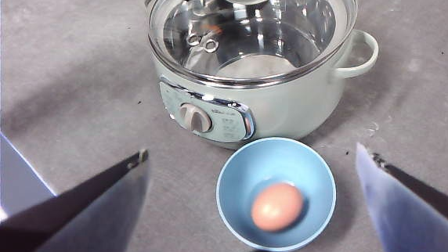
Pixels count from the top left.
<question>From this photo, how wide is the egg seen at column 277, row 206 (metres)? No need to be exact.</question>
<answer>0.06</answer>
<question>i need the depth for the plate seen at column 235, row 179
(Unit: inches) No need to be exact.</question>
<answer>15</answer>
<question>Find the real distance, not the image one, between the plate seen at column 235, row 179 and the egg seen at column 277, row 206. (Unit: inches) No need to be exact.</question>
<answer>2</answer>
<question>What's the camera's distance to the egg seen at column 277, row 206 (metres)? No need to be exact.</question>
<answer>0.36</answer>
